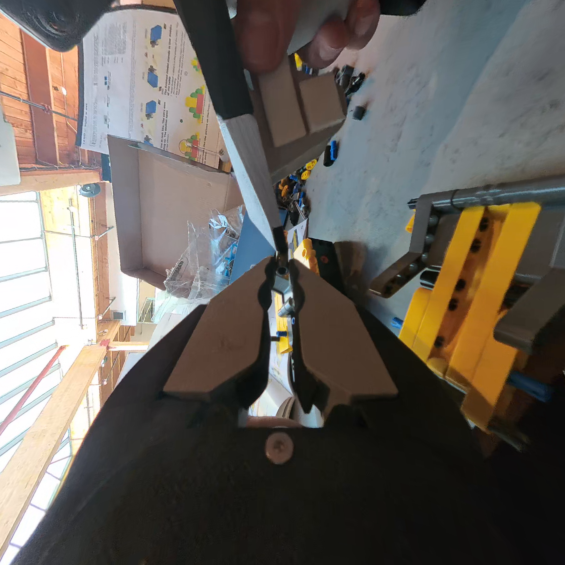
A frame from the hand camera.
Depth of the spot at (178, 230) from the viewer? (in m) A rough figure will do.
0.57 m from the camera.
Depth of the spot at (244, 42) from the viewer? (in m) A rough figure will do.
0.09 m from the camera.
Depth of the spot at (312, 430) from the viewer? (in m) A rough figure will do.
0.05 m from the camera.
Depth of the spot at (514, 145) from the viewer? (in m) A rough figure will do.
0.09 m from the camera.
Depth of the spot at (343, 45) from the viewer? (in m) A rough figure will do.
0.12 m from the camera.
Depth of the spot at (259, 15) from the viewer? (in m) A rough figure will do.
0.09 m from the camera.
